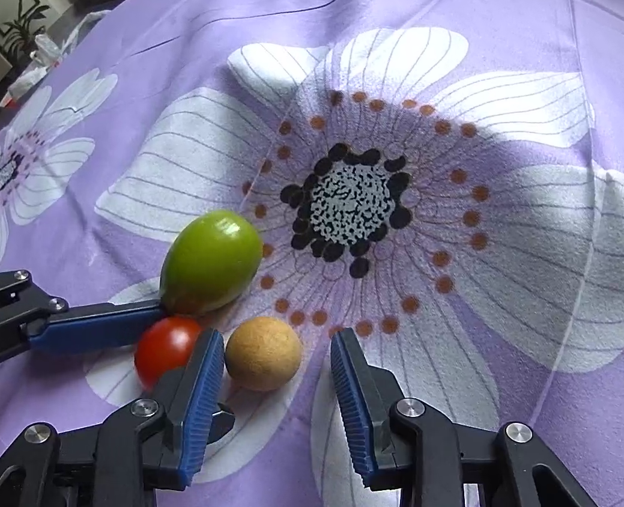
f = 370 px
How far is it from pixel (419, 333) over to pixel (400, 467) (inches)? Roughly is fine.
Answer:
2 in.
How far is it from pixel (269, 363) over to pixel (543, 242) (inches)? Roughly is fine.
Answer:
4 in.
How far is it from pixel (33, 462) over to pixel (575, 343) (inches)? Roughly is fine.
Answer:
6 in.
Depth estimate for pixel (476, 191), please. In inches, please. Roughly is fine.
Answer:
5 in.
Looking at this photo, is pixel (33, 462) farther from the camera than pixel (269, 363)? Return a boolean.
Answer:
False
At what distance from the camera does pixel (419, 333) appear (inches)? Roughly is fine.
Answer:
5 in.
